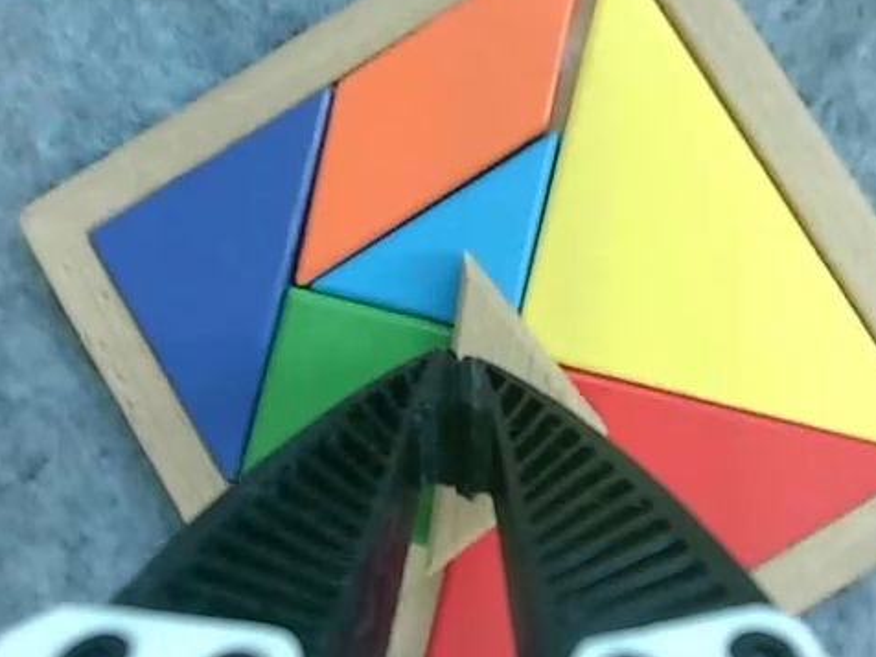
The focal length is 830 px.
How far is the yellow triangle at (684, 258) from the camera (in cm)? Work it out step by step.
Actual span: about 4.3 cm
Opposite edges: (545, 348), (779, 197)
Apparent span = sqrt((779 - 545)^2 + (348 - 197)^2) = 278 px
Distance = focal length * actual span / apparent span = 830 * 4.3 / 278 = 12.8 cm
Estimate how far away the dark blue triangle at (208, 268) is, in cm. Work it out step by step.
Actual span: about 3.3 cm
Opposite edges: (92, 242), (287, 286)
Apparent span = sqrt((287 - 92)^2 + (286 - 242)^2) = 200 px
Distance = focal length * actual span / apparent span = 830 * 3.3 / 200 = 13.7 cm
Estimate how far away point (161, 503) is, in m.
0.143
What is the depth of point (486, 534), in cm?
13.0
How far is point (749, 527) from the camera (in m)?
0.129
